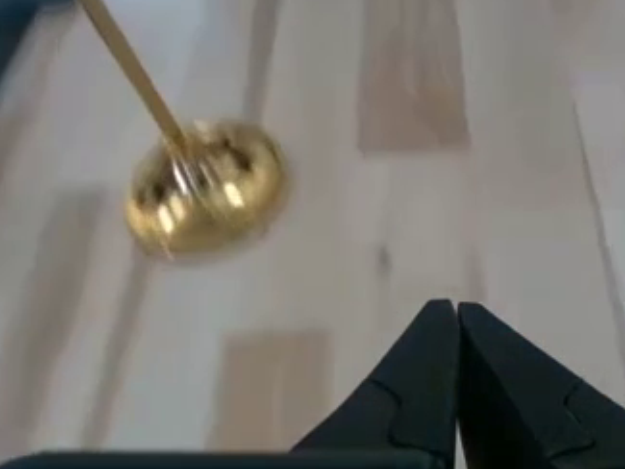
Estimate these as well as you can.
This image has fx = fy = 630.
What distance separates point <389, 187> from the camera?
[A] 13.9 inches [B] 20.9 inches [C] 9.3 inches [D] 6.2 inches
=> C
What distance separates point <314, 348> from the camera?
[A] 11.7 inches [B] 8.1 inches [C] 16.8 inches [D] 5.6 inches
=> B
What distance separates point <433, 337> from the camera?
[A] 2.3 inches [B] 3.4 inches
=> B
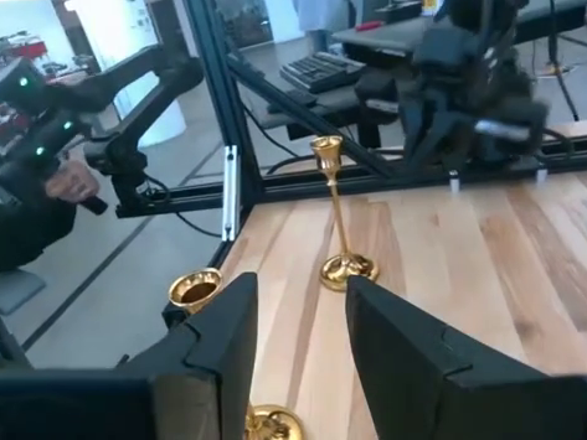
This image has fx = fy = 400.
What distance separates point <113, 47> from the camera?
[A] 535.7 inches [B] 273.0 inches [C] 139.1 inches
=> C
What distance separates point <231, 218> from the camera?
[A] 15.2 inches [B] 6.5 inches [C] 23.2 inches [D] 10.0 inches
=> C
What distance separates point <99, 280> from the camera?
[A] 19.6 inches [B] 40.5 inches [C] 83.9 inches [D] 9.5 inches
=> C
